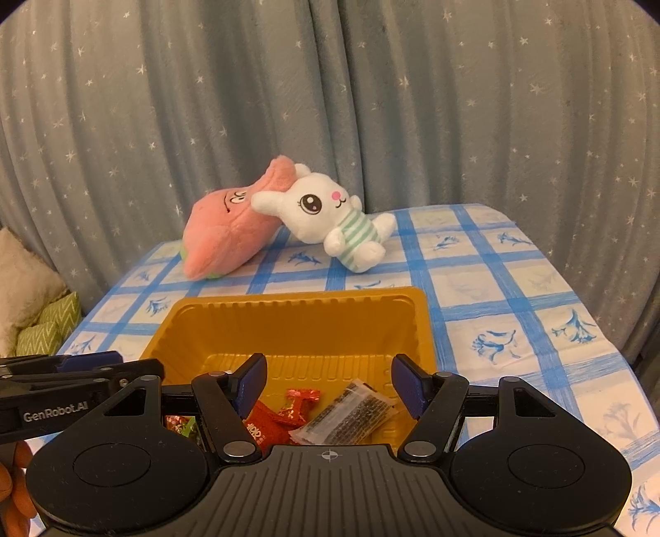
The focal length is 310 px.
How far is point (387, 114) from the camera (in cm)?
53.1
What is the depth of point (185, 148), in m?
0.61
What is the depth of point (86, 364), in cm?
16.1
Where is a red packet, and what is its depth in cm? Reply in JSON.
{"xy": [262, 426], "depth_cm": 23.4}
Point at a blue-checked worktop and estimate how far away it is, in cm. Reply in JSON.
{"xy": [494, 289], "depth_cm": 35.5}
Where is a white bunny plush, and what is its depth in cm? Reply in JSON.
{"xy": [330, 219], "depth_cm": 39.5}
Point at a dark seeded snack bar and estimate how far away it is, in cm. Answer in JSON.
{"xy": [350, 413], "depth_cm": 22.5}
